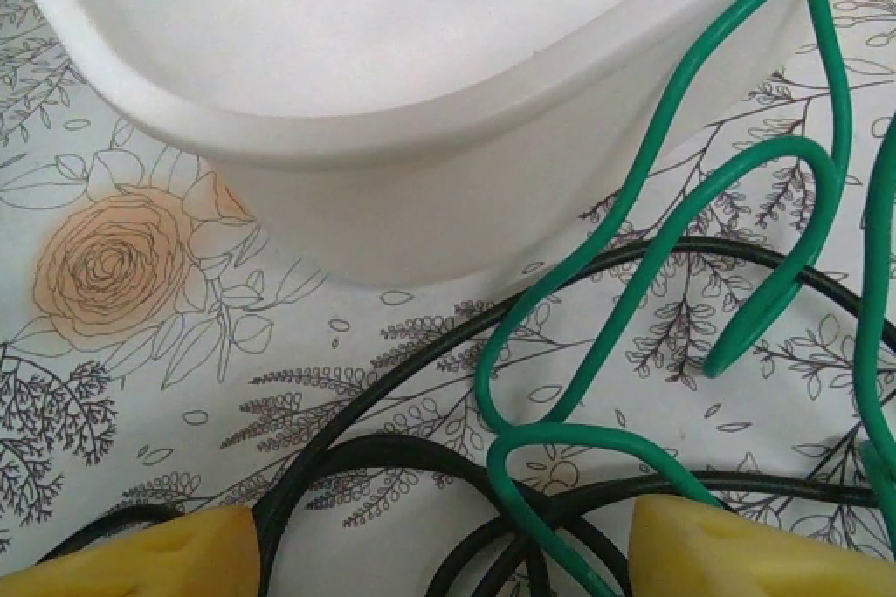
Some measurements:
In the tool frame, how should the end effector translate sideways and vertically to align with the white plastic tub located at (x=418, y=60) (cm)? Left by 0.5 cm, up by 4.9 cm.
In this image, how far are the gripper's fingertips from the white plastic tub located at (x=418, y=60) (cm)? 12.0 cm.
